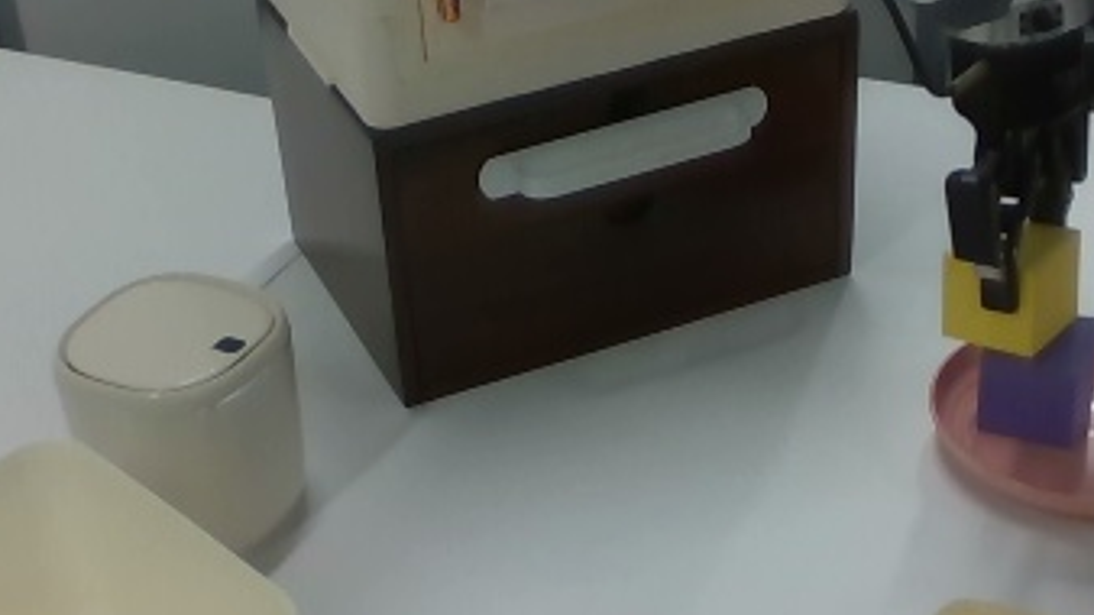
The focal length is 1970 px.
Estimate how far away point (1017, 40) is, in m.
1.111
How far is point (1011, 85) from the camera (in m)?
1.119
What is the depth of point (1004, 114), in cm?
112.9
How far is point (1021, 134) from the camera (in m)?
1.144
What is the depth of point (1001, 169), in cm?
114.1
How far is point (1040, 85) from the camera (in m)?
1.116
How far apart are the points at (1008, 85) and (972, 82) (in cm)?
2.2
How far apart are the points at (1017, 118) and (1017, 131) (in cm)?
1.4
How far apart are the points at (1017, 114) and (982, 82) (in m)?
0.027
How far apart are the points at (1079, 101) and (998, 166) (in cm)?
5.8
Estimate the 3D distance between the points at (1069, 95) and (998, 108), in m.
0.041
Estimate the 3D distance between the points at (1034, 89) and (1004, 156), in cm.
4.4
